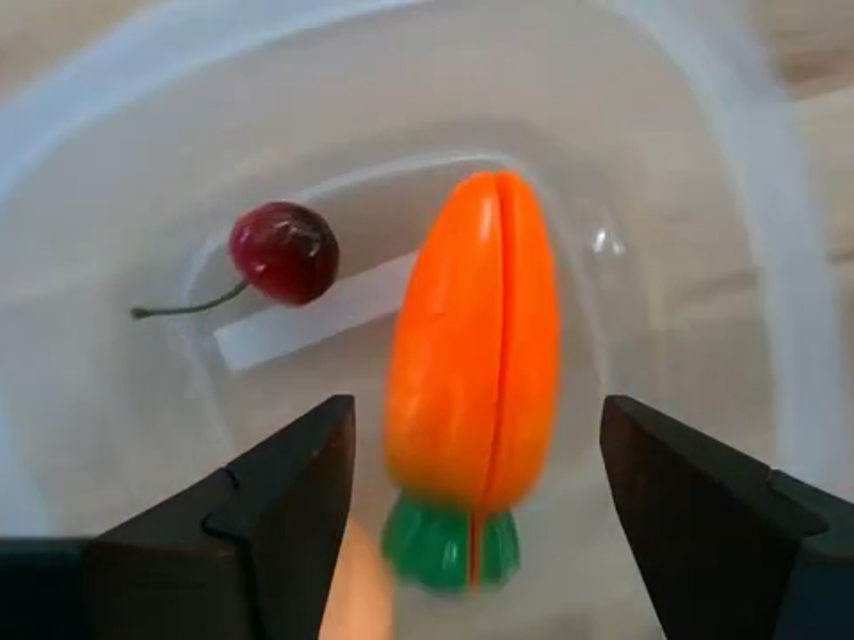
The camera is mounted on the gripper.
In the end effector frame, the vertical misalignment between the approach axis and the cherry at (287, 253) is 2.7 centimetres up.
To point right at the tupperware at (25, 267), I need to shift 11.7 centimetres left and 1.9 centimetres up.
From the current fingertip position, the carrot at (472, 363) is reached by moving 0.4 centimetres left, 1.3 centimetres up and 0.0 centimetres forward.
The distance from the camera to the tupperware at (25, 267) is 14.8 centimetres.
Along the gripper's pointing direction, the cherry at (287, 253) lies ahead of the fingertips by 2.8 centimetres.
